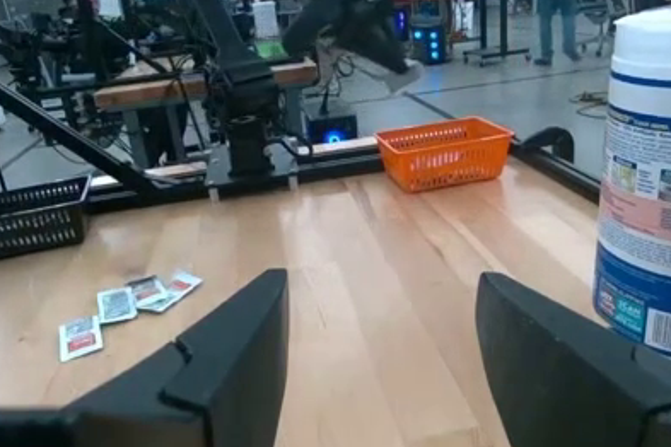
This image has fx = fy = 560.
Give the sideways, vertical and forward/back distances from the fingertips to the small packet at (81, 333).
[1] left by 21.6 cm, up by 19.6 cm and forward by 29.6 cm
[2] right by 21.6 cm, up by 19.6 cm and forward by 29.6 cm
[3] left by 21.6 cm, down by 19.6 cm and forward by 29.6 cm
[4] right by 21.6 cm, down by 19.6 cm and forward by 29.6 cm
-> 3
